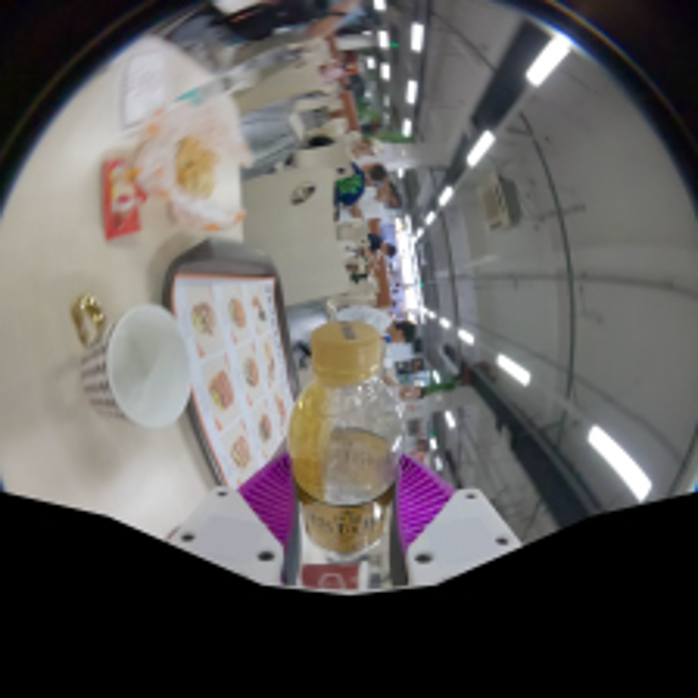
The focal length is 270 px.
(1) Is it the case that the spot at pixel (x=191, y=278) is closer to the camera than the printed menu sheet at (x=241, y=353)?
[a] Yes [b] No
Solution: a
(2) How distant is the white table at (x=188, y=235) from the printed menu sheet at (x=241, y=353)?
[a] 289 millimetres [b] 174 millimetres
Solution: b
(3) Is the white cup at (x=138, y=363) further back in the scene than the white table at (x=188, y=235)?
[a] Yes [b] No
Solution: b
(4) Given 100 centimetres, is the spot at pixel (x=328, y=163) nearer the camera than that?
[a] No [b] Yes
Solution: a
